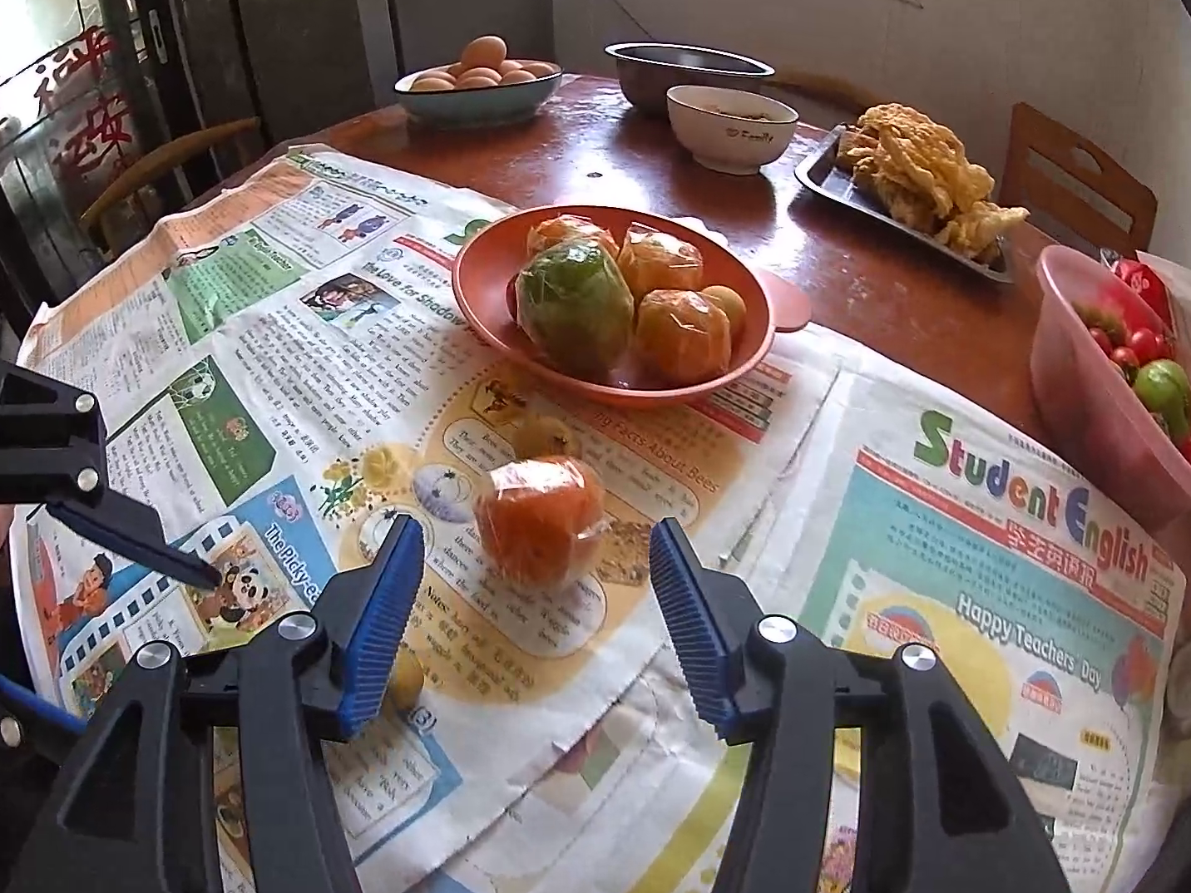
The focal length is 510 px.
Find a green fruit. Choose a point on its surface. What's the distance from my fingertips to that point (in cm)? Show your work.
Where the fingertips would meet: at (539, 543), depth: about 12.9 cm
Green fruit: at (575, 303), depth: about 18.3 cm
Ahead = object depth - fingertip depth = 18.3 - 12.9 = 5.4 cm
Right of the fingertips: about 1.4 cm
Down from the fingertips: about -7.3 cm
Total distance = sqrt(ahead^2 + right^2 + down^2) = sqrt(5.4^2 + 1.4^2 + (-7.3)^2) = 9.2 cm
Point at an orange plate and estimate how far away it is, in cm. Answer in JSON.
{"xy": [492, 258], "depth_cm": 25.8}
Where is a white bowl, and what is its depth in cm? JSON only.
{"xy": [738, 134], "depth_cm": 32.8}
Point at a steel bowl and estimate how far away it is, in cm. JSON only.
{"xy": [649, 70], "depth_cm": 41.7}
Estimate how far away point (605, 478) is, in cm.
18.5
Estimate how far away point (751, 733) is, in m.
0.061
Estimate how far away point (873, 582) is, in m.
0.146
